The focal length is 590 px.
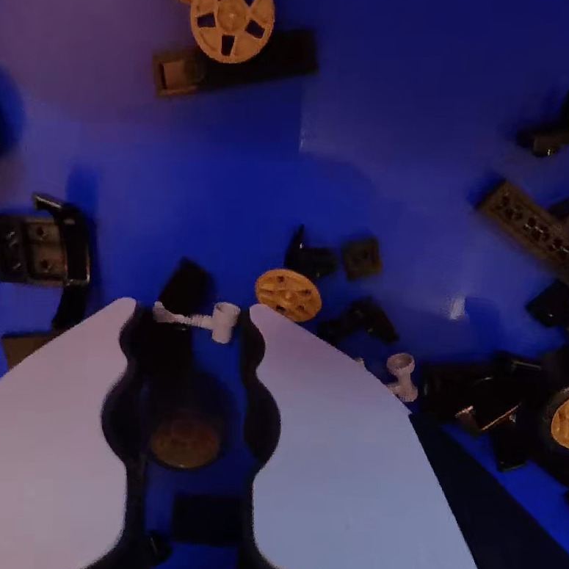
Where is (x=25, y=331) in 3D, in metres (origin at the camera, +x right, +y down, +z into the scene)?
(-0.067, 0.013, 0.143)

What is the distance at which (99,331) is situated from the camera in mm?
108

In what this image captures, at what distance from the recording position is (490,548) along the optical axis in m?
0.073

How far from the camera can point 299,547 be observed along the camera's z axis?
0.229 feet

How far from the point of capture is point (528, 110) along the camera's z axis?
0.438 feet

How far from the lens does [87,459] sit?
3.08 inches

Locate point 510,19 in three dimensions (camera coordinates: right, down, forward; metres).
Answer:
(0.041, -0.048, 0.127)

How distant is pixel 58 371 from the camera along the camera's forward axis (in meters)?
0.096

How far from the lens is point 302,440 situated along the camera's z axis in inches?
3.43

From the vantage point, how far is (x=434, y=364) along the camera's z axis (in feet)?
0.500

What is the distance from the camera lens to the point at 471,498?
8.1cm
